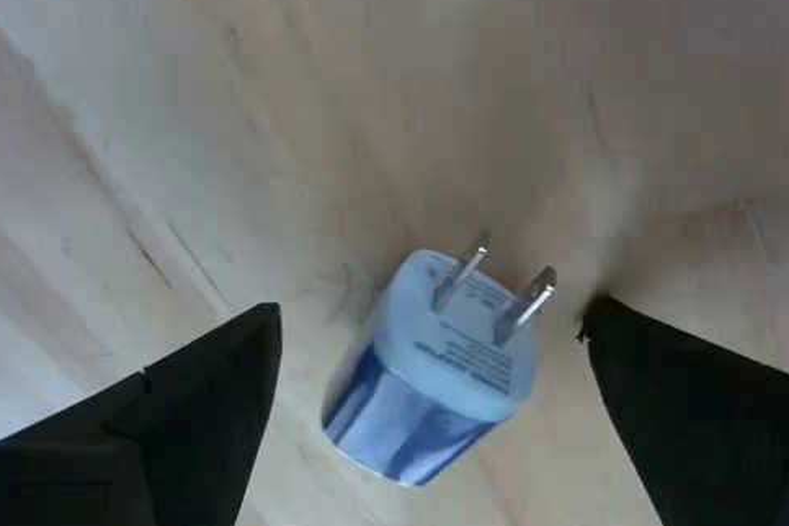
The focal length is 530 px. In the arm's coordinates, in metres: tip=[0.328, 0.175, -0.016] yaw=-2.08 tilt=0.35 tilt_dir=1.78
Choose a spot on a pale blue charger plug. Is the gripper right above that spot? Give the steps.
Pale blue charger plug: pixel (441, 365)
Where the gripper would land: (450, 334)
Error right in the picture ≈ 0.003 m
Error up in the picture ≈ 0.018 m, ignoring height (the point only appears below the landing spot because of the viewpoint)
Picture right, in the arm's axes = (cos(yaw), sin(yaw)) = (cos(-2.08), sin(-2.08)) = (-0.487, -0.873)
Picture up, in the arm's axes = (-sin(yaw), cos(yaw)) = (0.873, -0.487)
Move = error right · picture right + error up · picture up = 0.003 · (-0.487, -0.873) + 0.018 · (0.873, -0.487) = (0.014, -0.011) m
Goal = tip + move = (0.328, 0.175) + (0.014, -0.011) = (0.342, 0.164) m
Length of the move = √(0.014² + (-0.011)²) = 0.018 m
Lined up (within 0.02 m)? 0.018 < 0.02, so yes
